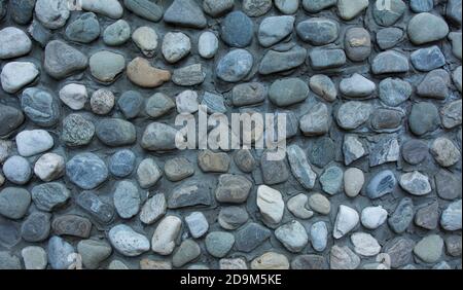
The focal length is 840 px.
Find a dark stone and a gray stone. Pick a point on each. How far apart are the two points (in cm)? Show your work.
Dark stone: pixel (96, 207), depth ≈ 221.1 cm
Gray stone: pixel (282, 60), depth ≈ 219.6 cm
Gap in the image plane ≈ 62.6 cm
Depth gap = 221.1 − 219.6 = 1.5 cm
Total distance = √(gap in the image plane² + depth gap²) = √(62.6² + 1.5²) = 62.6 cm
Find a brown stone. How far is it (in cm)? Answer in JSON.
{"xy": [146, 73], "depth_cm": 218.8}
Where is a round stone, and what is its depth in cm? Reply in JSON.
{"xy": [86, 171], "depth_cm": 220.3}
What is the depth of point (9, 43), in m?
2.180
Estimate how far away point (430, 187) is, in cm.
226.6
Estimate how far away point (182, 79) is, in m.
2.199
